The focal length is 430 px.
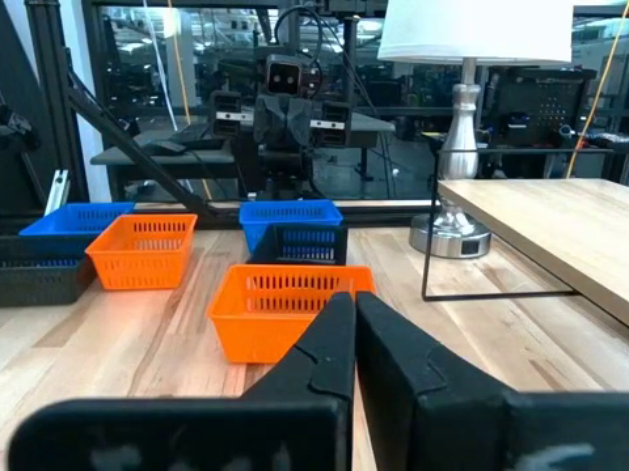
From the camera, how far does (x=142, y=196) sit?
96.8 centimetres

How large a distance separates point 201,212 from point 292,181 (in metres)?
0.169

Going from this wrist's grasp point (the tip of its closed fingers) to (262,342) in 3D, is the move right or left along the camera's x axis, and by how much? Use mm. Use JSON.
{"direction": "left", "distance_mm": 57}

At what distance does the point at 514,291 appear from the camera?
538 mm

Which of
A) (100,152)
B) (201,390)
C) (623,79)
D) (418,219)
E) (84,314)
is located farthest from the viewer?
(623,79)

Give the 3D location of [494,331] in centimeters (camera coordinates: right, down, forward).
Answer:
(19.1, 10.2, 44.9)

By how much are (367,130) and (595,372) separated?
0.865 m

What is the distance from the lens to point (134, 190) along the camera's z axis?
1008 mm

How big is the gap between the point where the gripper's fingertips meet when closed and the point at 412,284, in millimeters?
462

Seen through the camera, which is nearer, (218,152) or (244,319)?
(244,319)

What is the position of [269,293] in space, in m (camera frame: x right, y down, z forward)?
(-0.049, 0.064, 0.469)

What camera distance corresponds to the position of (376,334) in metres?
0.081

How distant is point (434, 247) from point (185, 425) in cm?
63.6

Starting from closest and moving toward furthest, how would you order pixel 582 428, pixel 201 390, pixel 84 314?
pixel 582 428 < pixel 201 390 < pixel 84 314

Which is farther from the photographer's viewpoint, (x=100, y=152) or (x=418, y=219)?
(x=100, y=152)

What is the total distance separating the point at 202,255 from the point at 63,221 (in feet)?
0.758

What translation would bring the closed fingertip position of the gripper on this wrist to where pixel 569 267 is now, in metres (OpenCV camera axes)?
(0.141, 0.000, 0.144)

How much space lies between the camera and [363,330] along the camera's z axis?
85 mm

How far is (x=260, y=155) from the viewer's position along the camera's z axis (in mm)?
709

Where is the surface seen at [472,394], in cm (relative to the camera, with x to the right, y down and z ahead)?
(2.2, 2.2, 5.8)

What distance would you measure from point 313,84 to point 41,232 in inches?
17.30

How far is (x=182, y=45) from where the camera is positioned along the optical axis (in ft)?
9.737

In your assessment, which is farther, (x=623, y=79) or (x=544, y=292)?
(x=623, y=79)

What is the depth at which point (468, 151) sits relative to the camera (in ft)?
2.021

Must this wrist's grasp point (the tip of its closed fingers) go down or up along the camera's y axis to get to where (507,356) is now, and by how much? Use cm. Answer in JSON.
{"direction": "down", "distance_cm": 9.8}

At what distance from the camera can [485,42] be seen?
47.6 cm

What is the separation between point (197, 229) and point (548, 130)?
2.256 meters
